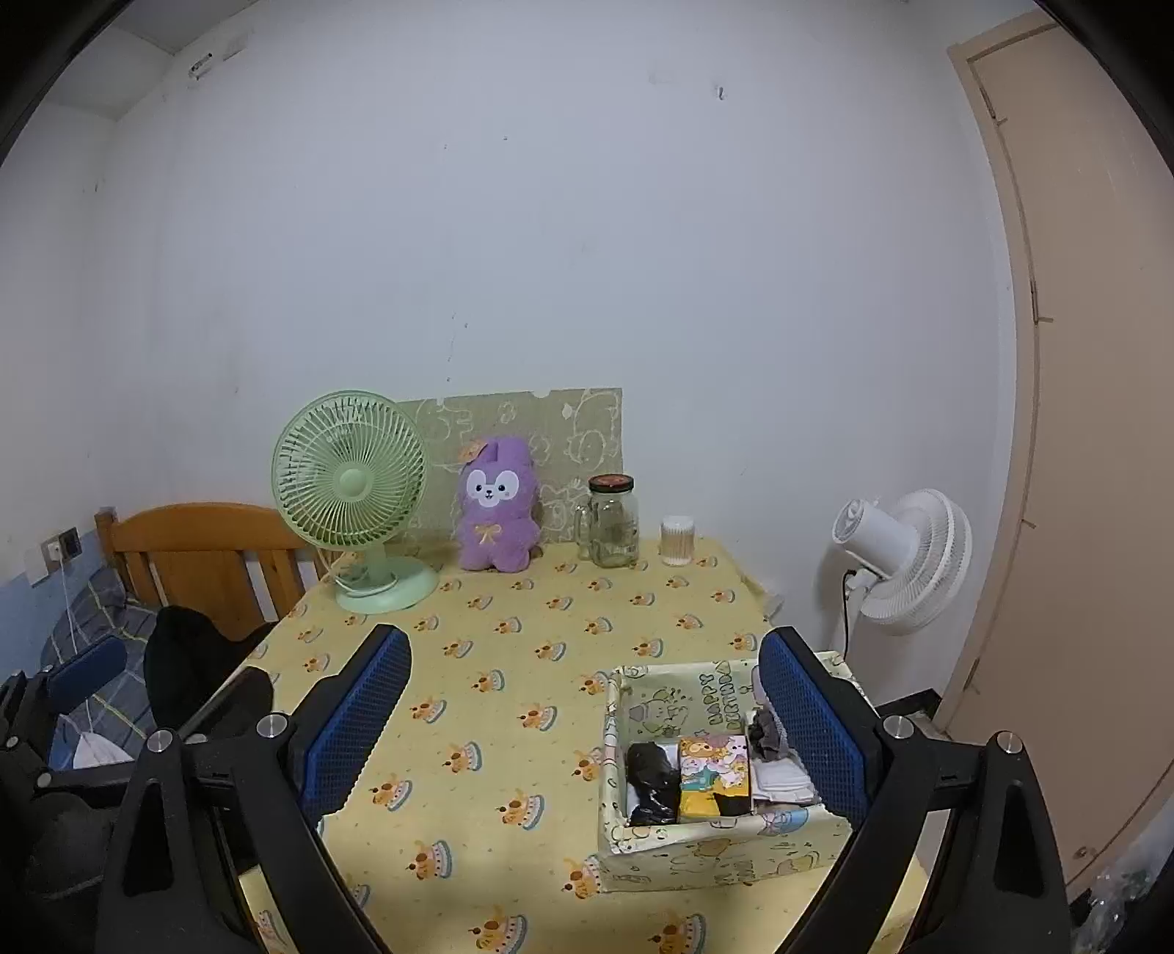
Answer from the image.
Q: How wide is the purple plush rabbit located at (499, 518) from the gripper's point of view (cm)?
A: About 13.0 cm, judging by the image.
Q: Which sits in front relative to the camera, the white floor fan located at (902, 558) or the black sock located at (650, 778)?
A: The black sock is nearer.
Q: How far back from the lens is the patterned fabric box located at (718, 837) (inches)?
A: Approximately 7.5 in.
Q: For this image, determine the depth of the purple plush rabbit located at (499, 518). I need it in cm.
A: It's roughly 72.4 cm from the lens.
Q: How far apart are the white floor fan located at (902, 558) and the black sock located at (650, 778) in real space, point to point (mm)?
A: roughly 668 mm
